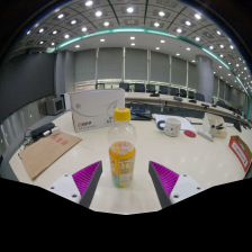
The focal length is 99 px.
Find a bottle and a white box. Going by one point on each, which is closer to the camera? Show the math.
Bottle: pixel (121, 150), depth ≈ 18.6 cm
White box: pixel (94, 110), depth ≈ 51.4 cm
Comparison: 18.6 < 51.4
Closer: bottle
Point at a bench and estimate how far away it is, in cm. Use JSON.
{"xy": [191, 157], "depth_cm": 33.4}
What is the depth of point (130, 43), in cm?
326.8
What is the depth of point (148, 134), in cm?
52.1
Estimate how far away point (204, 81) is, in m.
2.975
